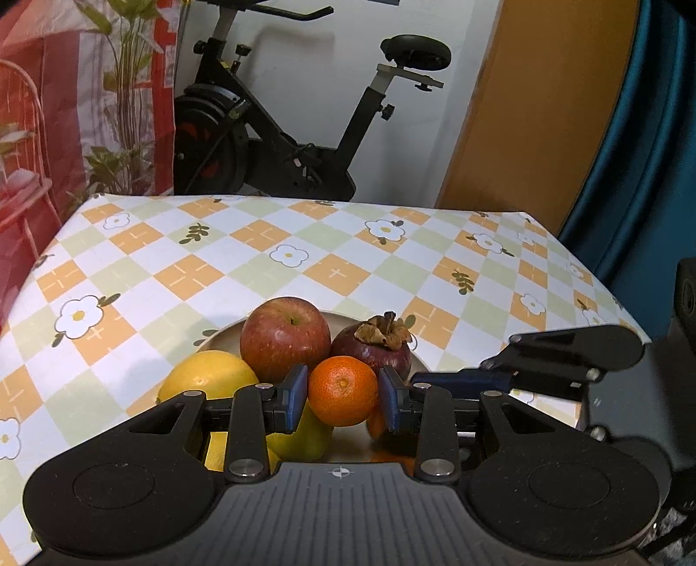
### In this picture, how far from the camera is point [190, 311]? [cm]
27.0

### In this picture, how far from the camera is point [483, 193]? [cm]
65.7

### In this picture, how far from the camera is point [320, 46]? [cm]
96.8

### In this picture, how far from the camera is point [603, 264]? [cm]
57.4

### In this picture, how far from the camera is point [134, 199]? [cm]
39.9

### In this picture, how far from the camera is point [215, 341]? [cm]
22.4

